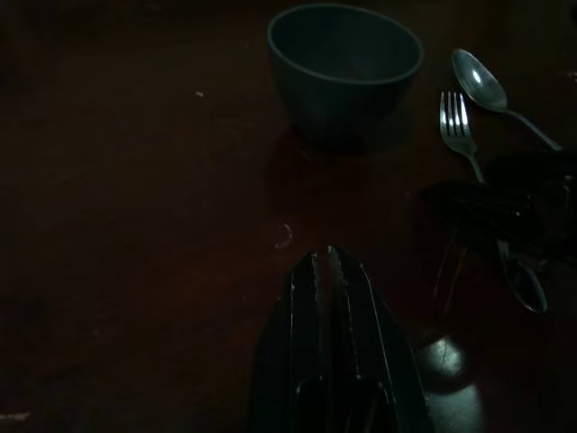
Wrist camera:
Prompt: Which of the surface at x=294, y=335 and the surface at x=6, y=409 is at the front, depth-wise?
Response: the surface at x=294, y=335

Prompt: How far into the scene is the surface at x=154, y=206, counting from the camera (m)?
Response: 0.227 metres

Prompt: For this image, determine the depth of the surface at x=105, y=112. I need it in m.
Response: 0.276 metres

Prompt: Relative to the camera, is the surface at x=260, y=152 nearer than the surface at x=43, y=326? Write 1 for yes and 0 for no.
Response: 0

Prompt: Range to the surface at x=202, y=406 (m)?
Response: 0.161 metres

